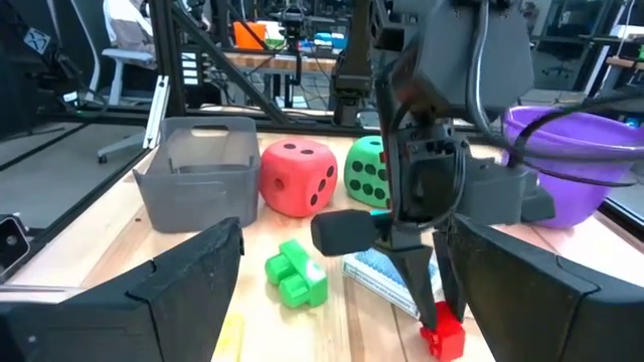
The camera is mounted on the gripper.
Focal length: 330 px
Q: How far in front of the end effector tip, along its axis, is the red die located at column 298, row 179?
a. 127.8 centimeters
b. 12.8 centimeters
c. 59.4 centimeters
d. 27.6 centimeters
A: d
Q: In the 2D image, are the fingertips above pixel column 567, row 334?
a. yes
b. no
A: a
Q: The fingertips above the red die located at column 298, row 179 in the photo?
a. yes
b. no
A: b
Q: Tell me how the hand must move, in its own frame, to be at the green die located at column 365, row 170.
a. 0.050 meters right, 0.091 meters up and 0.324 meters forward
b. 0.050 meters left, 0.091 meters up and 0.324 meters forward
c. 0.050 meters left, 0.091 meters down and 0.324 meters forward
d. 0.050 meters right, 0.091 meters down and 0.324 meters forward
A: d
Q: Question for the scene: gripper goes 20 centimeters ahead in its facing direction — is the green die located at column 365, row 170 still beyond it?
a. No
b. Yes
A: b
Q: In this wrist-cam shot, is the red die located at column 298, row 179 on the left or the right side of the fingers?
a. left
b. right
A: a
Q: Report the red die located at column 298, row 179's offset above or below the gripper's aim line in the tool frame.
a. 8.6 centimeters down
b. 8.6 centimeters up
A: a
